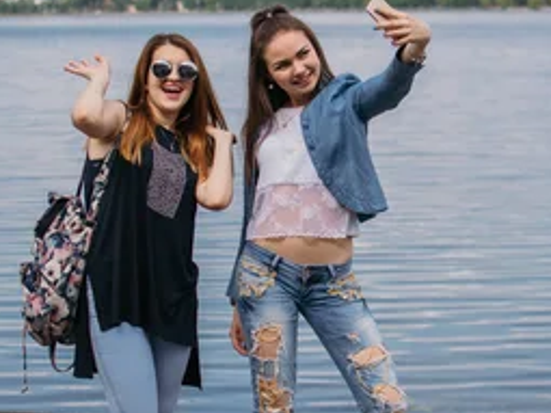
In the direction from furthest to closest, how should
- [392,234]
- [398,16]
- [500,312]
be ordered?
[392,234] > [500,312] > [398,16]

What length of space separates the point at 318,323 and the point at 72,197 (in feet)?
2.84

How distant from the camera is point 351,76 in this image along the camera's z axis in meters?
5.97

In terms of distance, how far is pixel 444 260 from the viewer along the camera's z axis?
18195 millimetres

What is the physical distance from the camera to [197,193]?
588 cm

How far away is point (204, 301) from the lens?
15.3 metres

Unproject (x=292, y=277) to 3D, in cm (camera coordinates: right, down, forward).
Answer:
(5, 22, 589)

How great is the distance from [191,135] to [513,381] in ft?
20.2

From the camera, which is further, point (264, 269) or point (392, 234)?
point (392, 234)

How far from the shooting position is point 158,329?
19.1 feet

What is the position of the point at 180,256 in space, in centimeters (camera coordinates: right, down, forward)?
(-29, 15, 587)

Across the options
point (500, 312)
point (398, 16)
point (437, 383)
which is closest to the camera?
point (398, 16)

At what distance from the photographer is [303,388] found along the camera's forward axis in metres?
11.2

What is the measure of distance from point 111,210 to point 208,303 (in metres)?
9.37

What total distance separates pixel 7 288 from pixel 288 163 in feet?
35.0

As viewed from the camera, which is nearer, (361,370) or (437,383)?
(361,370)

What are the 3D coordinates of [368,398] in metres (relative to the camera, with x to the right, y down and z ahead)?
(0.29, 0.60, 5.92)

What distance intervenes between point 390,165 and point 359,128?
25304 millimetres

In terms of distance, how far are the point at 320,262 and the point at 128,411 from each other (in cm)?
75

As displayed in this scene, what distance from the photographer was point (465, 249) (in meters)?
19.1

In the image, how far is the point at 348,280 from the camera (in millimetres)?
5988

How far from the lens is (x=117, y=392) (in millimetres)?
5859
